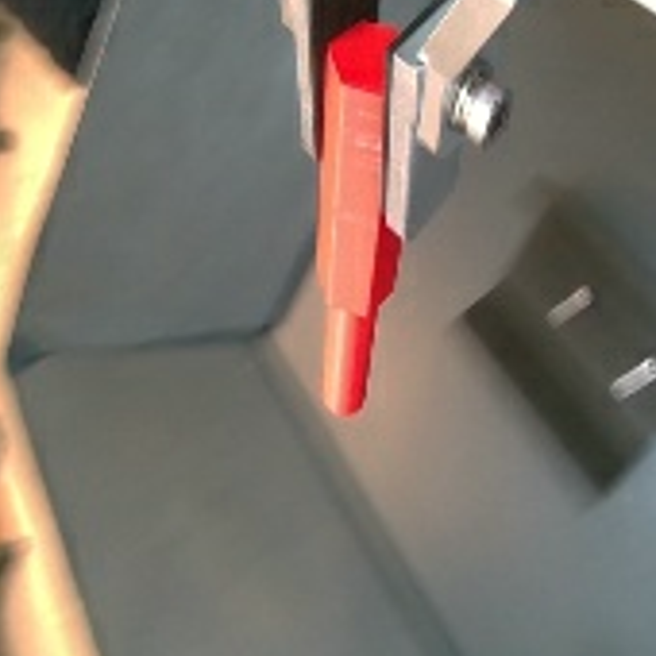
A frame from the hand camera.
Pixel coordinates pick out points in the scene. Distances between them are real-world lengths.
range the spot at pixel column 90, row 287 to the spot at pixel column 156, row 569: 188 mm.
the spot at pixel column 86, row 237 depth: 494 mm.
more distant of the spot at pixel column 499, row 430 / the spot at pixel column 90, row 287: The spot at pixel column 90, row 287.
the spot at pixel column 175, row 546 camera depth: 474 mm.
